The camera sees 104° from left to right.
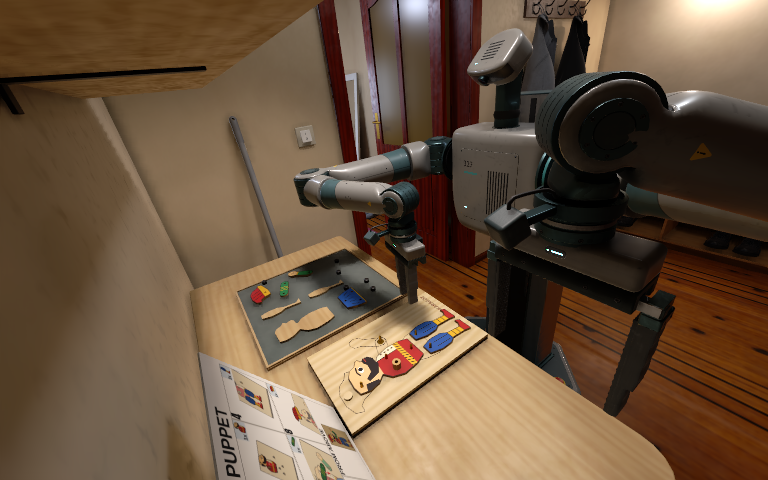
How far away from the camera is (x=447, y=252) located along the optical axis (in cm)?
240.4

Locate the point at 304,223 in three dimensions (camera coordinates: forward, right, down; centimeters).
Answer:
(144.7, -38.4, -8.0)

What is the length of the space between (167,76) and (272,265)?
2.551 ft

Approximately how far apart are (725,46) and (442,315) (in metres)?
2.754

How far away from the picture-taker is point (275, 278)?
1.050m

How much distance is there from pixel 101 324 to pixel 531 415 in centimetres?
65.8

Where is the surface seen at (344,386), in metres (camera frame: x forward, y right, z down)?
(0.622, -0.082, 0.304)

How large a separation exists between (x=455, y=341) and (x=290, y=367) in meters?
0.391

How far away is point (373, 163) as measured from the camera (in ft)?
2.986

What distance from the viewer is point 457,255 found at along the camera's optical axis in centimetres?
237.2

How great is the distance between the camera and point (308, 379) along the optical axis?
2.186 feet

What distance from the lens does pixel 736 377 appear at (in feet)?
4.349

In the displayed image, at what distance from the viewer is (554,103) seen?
0.751 ft

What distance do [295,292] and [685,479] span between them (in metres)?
1.475

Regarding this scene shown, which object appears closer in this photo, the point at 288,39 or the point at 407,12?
the point at 288,39

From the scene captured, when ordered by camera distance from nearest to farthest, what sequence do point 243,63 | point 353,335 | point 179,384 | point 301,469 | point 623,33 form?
point 301,469, point 179,384, point 353,335, point 243,63, point 623,33

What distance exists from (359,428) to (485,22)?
203.6 cm

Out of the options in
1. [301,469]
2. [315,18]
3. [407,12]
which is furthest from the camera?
[407,12]

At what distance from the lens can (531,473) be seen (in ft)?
1.525

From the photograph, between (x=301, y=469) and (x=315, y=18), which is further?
(x=315, y=18)

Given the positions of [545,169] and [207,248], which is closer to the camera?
[545,169]

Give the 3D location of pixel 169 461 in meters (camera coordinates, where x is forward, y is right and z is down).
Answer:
(0.363, -0.260, 0.268)

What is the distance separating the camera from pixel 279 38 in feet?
3.771
